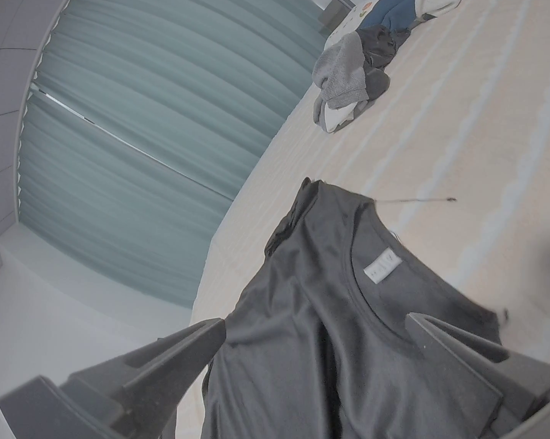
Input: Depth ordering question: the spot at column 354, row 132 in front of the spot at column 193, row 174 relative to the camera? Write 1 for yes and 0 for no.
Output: 1
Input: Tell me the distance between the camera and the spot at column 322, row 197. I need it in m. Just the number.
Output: 0.305
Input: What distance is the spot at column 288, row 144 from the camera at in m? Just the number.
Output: 0.738
